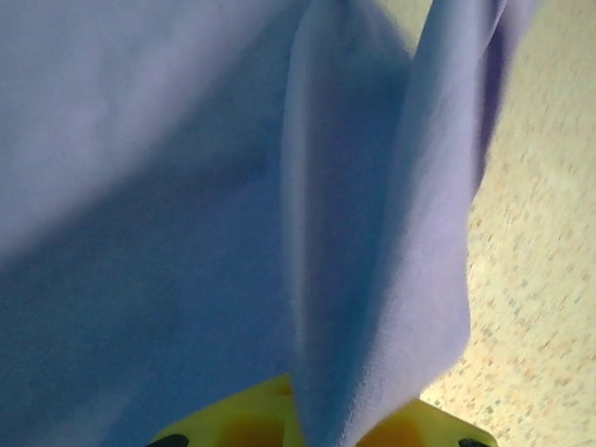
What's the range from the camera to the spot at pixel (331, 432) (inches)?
2.5 in.
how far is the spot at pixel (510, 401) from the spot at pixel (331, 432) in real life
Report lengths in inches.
7.9 in.
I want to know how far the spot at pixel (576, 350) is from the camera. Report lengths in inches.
9.8 in.
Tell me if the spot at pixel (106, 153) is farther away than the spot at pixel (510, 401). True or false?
False.
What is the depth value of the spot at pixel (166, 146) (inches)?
7.8 in.
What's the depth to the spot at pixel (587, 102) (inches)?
13.7 in.
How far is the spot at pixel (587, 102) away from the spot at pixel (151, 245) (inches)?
14.5 in.
